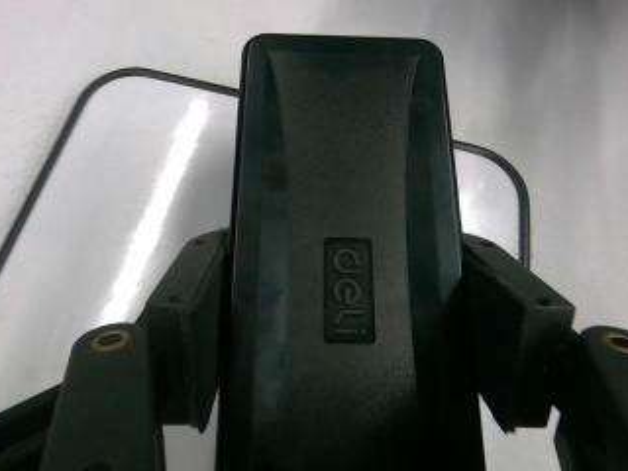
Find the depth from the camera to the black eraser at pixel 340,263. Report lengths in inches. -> Close to 3.1 inches.
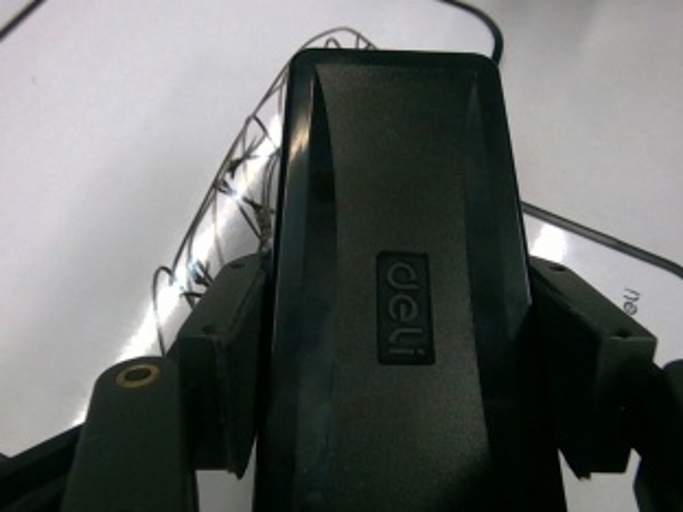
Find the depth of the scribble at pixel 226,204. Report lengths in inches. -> Close to 5.7 inches.
